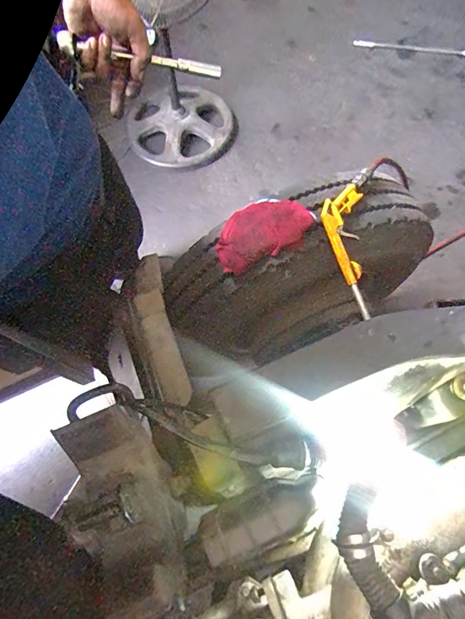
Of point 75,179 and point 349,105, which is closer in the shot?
point 75,179

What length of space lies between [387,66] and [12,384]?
1.91 meters

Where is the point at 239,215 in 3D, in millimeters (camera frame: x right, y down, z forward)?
(13, -175, 718)

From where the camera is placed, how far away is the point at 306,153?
159.9 centimetres

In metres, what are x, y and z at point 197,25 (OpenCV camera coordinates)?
(-0.164, -1.332, 1.815)

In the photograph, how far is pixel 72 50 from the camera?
0.52 m

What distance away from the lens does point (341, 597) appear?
0.40 m

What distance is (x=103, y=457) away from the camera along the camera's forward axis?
428 mm

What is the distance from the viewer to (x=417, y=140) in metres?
1.62

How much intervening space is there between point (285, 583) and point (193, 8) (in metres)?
2.19

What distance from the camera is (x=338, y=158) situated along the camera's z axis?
1.55 m

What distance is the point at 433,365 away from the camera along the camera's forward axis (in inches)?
18.83

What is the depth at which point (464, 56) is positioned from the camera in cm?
171.2

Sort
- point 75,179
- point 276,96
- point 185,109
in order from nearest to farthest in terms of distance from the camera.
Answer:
point 75,179 → point 185,109 → point 276,96

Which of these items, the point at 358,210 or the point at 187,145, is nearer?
the point at 358,210

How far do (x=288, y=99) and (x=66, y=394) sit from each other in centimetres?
155.7

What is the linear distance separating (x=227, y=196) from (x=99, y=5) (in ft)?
3.52

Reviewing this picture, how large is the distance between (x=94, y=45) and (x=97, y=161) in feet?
0.50

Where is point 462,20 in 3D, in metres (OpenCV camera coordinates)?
(1.034, -1.299, 1.739)

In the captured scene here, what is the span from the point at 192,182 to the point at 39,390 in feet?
3.18

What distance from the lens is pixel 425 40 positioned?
1.86 m

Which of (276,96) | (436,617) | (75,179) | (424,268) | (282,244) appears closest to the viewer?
(436,617)

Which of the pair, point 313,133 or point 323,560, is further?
point 313,133
